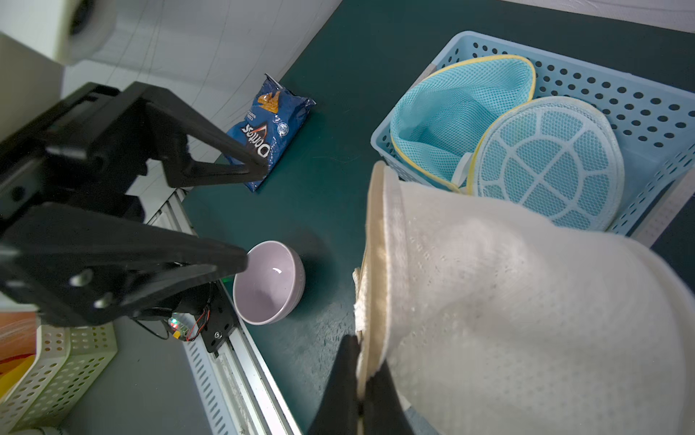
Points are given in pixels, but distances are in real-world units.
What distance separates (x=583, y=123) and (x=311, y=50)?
2.000ft

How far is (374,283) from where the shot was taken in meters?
0.086

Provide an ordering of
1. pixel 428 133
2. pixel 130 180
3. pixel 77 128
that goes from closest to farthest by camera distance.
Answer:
pixel 77 128 → pixel 130 180 → pixel 428 133

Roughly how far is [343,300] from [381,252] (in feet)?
1.013

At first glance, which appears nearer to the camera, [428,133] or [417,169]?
[417,169]

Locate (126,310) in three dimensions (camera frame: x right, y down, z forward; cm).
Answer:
(-12.9, 5.2, 13.6)

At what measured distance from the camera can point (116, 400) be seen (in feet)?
1.580

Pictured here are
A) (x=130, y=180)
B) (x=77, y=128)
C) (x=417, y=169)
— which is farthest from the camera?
(x=417, y=169)

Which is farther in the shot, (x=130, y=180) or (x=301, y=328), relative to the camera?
(x=301, y=328)

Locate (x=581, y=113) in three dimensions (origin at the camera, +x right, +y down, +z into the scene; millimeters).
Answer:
(244, -99, 265)

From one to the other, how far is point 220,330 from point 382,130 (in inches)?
16.81

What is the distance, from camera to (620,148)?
298mm

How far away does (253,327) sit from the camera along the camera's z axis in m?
0.424

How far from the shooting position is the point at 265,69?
0.625m

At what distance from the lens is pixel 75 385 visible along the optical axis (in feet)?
1.614

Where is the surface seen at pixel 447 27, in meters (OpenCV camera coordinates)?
(0.185, -0.348, 0.495)

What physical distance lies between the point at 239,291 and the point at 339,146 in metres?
0.305

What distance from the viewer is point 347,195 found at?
445 mm

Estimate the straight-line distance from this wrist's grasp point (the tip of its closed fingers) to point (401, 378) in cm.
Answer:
3.1

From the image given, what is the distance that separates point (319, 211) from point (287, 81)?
38.1 cm

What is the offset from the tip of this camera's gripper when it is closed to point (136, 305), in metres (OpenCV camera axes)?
(-0.125, -0.001, 0.042)

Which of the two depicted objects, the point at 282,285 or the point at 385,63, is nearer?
the point at 282,285

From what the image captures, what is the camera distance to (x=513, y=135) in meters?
0.285

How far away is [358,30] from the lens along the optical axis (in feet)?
1.968

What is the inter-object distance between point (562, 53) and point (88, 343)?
3.235 ft

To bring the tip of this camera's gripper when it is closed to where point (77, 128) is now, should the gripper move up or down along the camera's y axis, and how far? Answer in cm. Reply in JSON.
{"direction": "up", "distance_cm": 8.8}

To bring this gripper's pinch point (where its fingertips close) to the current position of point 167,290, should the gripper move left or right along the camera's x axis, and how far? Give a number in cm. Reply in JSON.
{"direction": "left", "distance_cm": 10.9}
